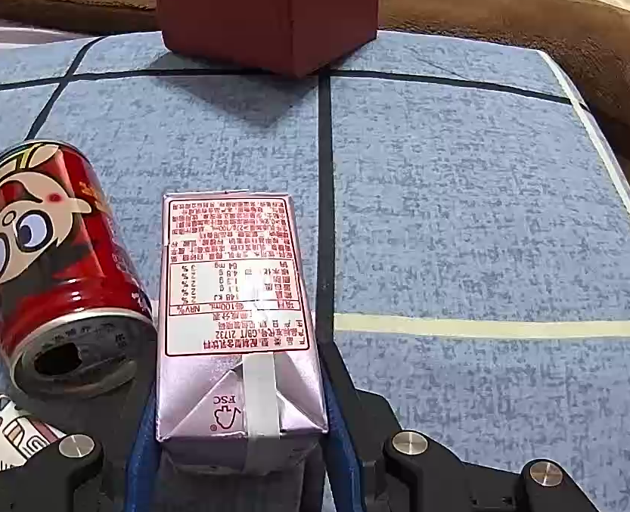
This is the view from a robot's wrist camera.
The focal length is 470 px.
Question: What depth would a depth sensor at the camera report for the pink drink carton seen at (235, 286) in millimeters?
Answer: About 108 mm from the camera.

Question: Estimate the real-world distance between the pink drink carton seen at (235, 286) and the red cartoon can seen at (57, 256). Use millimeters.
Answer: The distance is about 55 mm.

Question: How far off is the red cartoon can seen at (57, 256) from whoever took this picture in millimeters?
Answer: Close to 118 mm.

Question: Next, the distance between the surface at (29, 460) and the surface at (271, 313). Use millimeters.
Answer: Looks like 60 mm.

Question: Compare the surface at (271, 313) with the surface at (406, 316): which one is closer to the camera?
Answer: The surface at (271, 313), I think.

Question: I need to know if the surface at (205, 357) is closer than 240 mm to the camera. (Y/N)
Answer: Y

